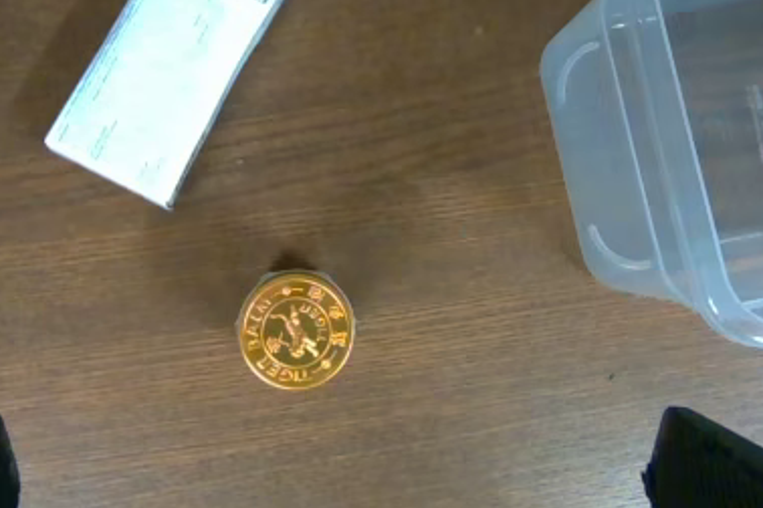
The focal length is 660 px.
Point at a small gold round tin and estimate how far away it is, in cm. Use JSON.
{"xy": [295, 331], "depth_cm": 21.7}
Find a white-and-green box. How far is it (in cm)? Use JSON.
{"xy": [180, 37], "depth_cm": 24.4}
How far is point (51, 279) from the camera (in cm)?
26.3
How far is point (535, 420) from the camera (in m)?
0.274
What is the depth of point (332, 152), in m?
0.275
